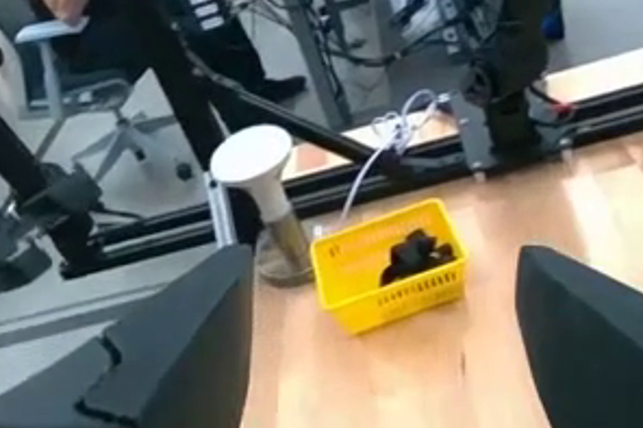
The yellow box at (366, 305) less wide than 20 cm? yes
